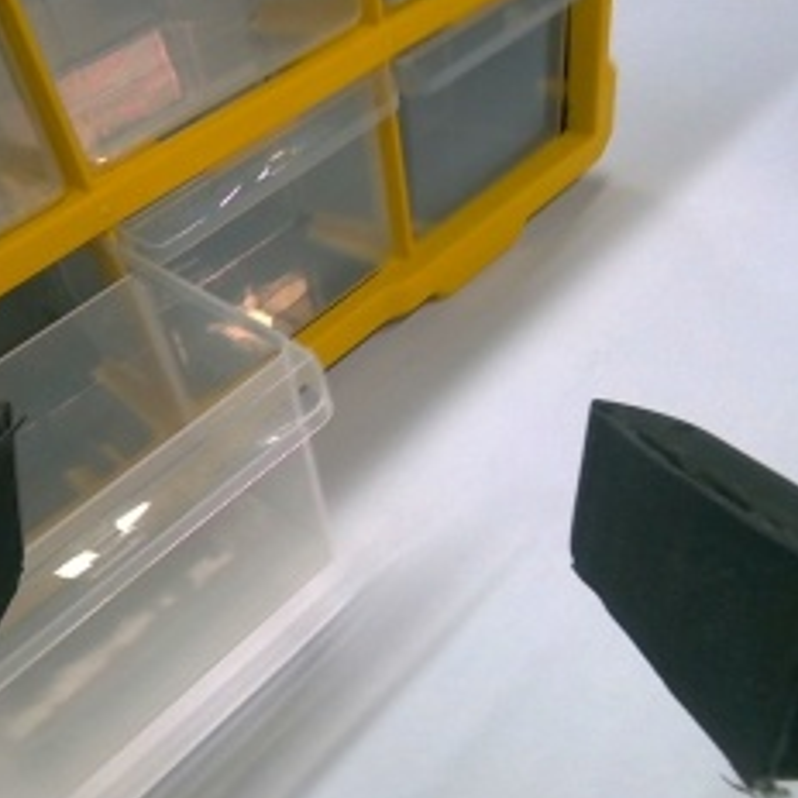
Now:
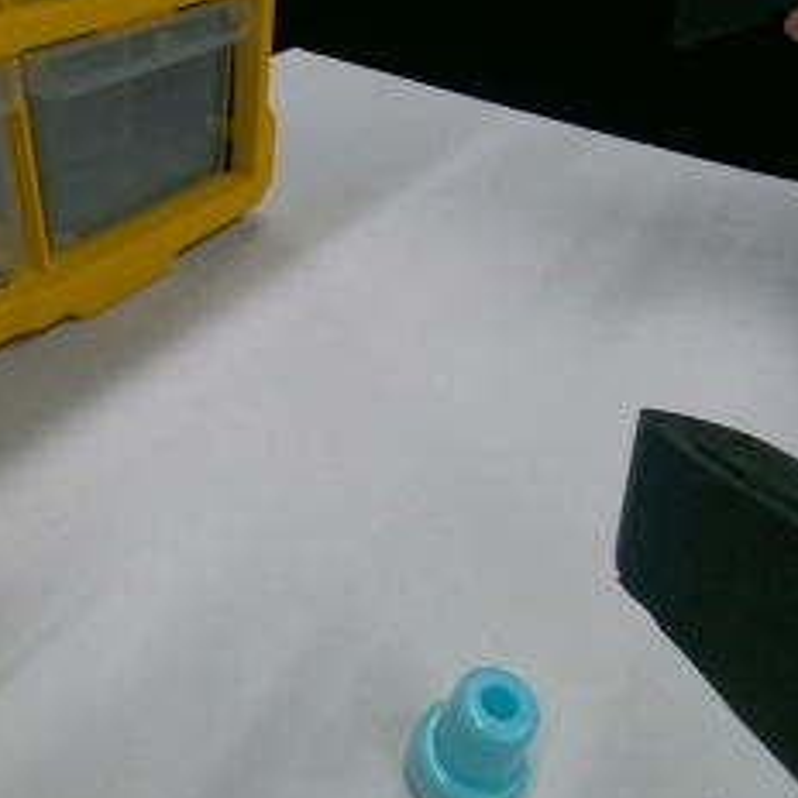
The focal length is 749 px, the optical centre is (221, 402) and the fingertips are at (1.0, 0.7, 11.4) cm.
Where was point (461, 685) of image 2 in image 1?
out of view
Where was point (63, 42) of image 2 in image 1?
[425, 41]
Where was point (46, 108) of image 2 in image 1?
[410, 105]
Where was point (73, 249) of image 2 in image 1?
[430, 232]
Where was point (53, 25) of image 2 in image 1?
[417, 27]
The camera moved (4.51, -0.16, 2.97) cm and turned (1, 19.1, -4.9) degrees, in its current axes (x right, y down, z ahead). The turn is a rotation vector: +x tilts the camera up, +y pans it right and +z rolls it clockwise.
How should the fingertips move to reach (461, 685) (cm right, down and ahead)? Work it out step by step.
Same point in image 1: out of view, so can't triangulate
Depth by eye ≈ 16.1 cm
Right of the camera = (x − centre x) × depth ÷ focal length = (461 − 221) × 16.1 ÷ 749 = 5.2 cm
Down from the camera = (y − centre y) × depth ÷ focal length = (685 − 402) × 16.1 ÷ 749 = 6.1 cm
Offset = (right, down, depth) − fingertips = (5.2, 6.1, 16.1) − (1.0, 0.7, 11.4) = (4.2, 5.4, 4.7) cm
Between the fingers? no
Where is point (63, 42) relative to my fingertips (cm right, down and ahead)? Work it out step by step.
Same point in image 1: (425, 41)
Lens distortion: small
Without the rotation = (425, 41) rotated by (-1, -19.1, 4.9) degrees = (198, 78)
Disparity in x = 198 − 63 = 135 px
Pixels from centre = 198 − 221 = -23 px
Depth = (focal length × move right − pixels from centre × move ahead) ÷ disparity = (749 × 4.51 − (-23) × 2.97) ÷ 135 = (3377.99 − (-68.31)) ÷ 135 = 3446.3 ÷ 135 = 25.5 cm
Right of the camera = (x − centre x) × depth ÷ focal length = (63 − 221) × 25.5 ÷ 749 = -5.4 cm
Down from the camera = (y − centre y) × depth ÷ focal length = (42 − 402) × 25.5 ÷ 749 = -12.3 cm
Offset = (right, down, depth) − fingertips = (-5.4, -12.3, 25.5) − (1.0, 0.7, 11.4) = (-6.4, -13.0, 14.1) cm
Between the fingers? no
